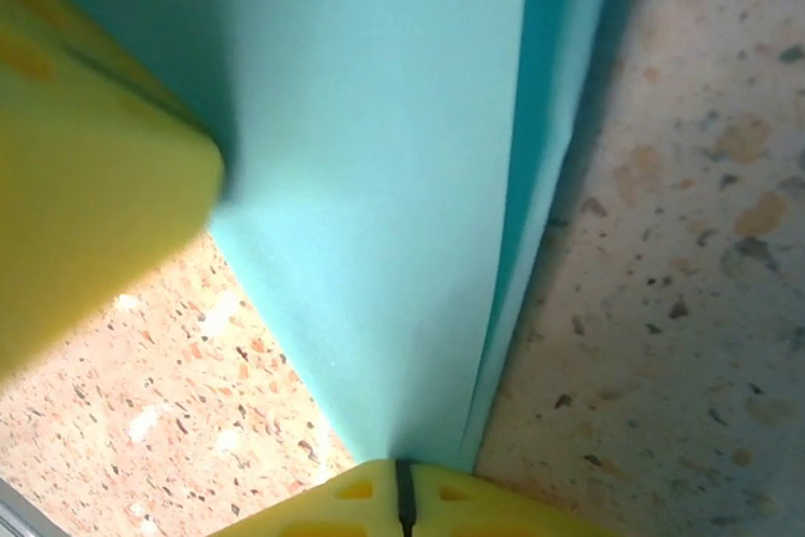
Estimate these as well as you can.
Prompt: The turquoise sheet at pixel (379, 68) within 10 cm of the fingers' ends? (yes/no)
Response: yes

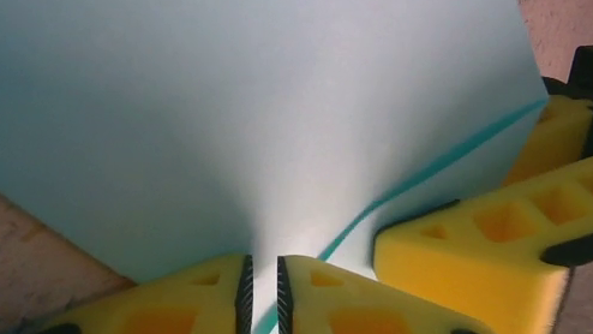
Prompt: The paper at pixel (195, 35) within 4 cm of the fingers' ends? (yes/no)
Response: no

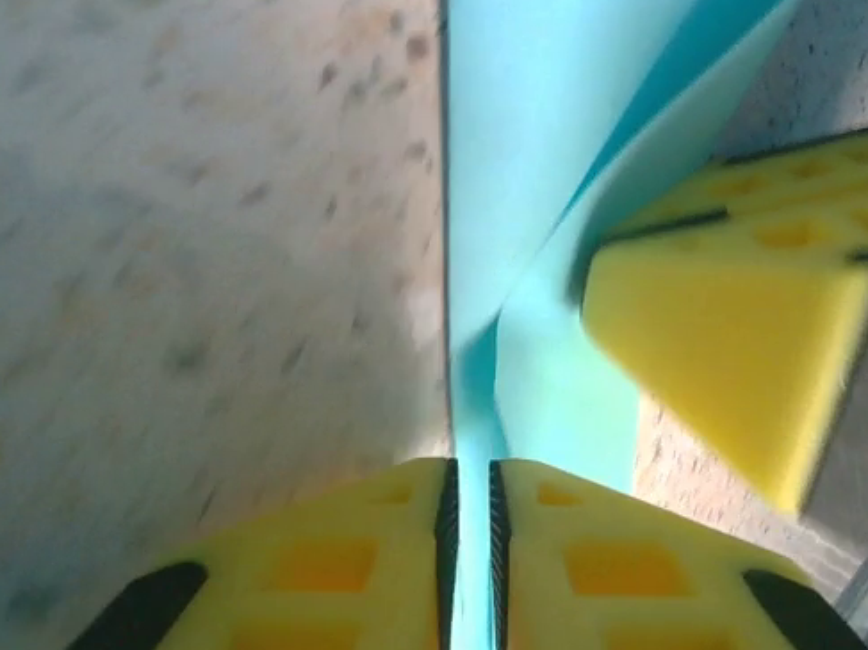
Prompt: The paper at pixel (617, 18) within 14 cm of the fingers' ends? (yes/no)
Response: yes

